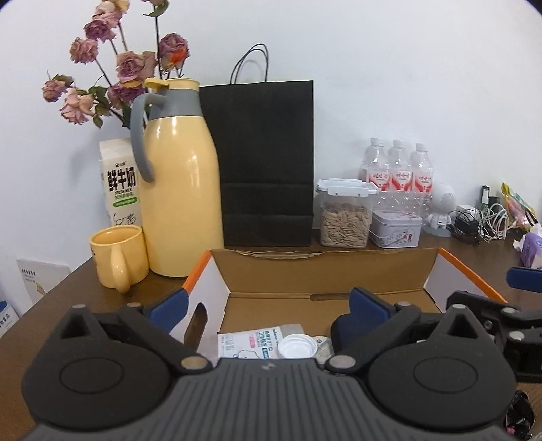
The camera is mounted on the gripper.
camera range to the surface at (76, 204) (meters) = 0.622
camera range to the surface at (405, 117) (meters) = 0.528
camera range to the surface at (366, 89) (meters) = 0.513
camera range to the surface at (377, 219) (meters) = 0.504
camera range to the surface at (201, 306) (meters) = 0.246
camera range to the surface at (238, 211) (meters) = 0.505
